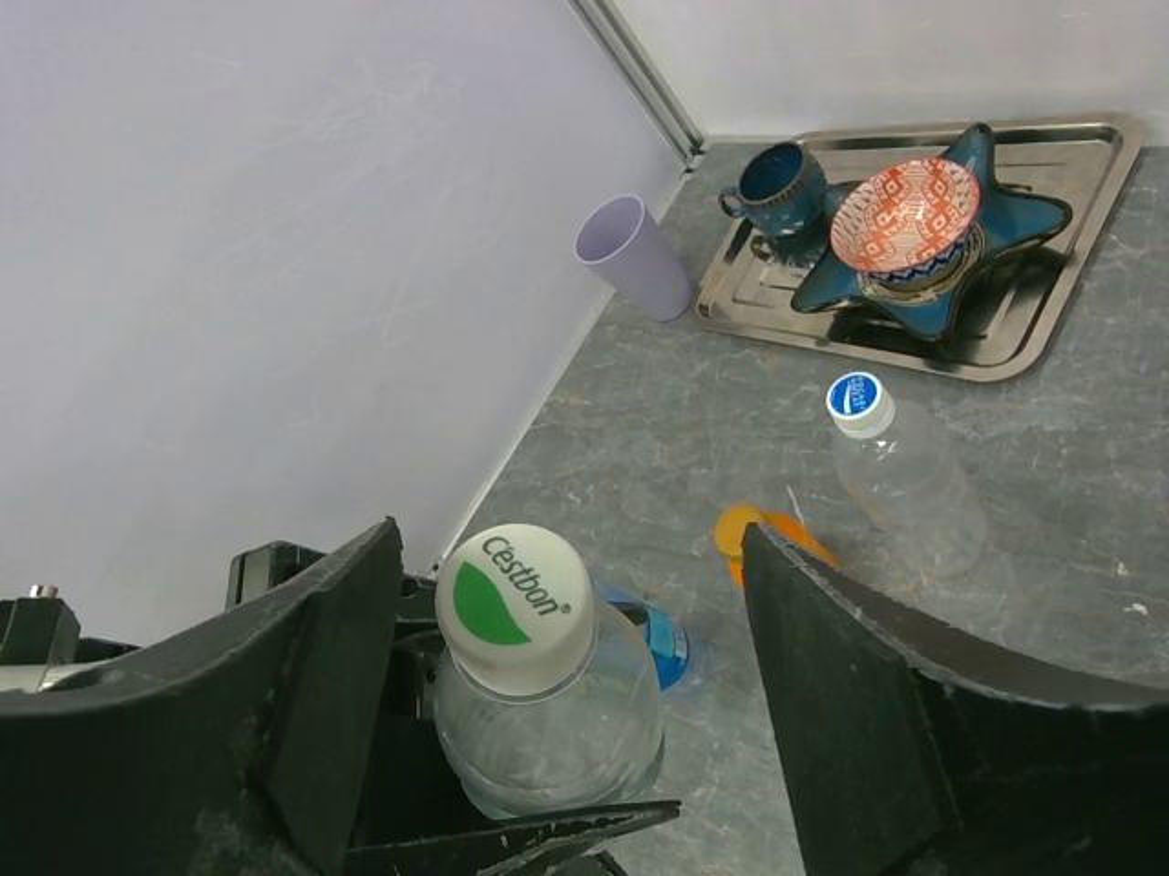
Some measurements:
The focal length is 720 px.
Suppose a sound pulse were emitted from the camera. Which would it hit later, the white-and-blue cap at column 863, row 409 or the white-and-green cap at column 514, row 597?
a. the white-and-green cap b. the white-and-blue cap
b. the white-and-blue cap
If the white-and-green cap at column 514, row 597 were perfectly sharp in this shot, would any blur on the white-and-blue cap at column 863, row 409 come from it being in front of the focus or behind the focus?
a. in front of the focus b. behind the focus
b. behind the focus
Scanning the photo bottom row first and moving up, which gets encountered earlier, the white-and-green cap at column 514, row 597 or the white-and-blue cap at column 863, row 409?
a. the white-and-green cap b. the white-and-blue cap
a. the white-and-green cap
A vertical partition drawn in the image halfway between the white-and-green cap at column 514, row 597 and the white-and-blue cap at column 863, row 409 splits the picture in two. Which part holds the white-and-blue cap at column 863, row 409: left or right?
a. right b. left
a. right
In top-left-origin pixel coordinates, would checking whether the y of the white-and-green cap at column 514, row 597 is below the y of the white-and-blue cap at column 863, row 409 numerically return true?
a. yes b. no
b. no
If someone meant to list the white-and-green cap at column 514, row 597 and the white-and-blue cap at column 863, row 409 from right to left but mistakenly went left to right, which would they name first, the white-and-blue cap at column 863, row 409 or the white-and-green cap at column 514, row 597?
a. the white-and-green cap b. the white-and-blue cap
a. the white-and-green cap
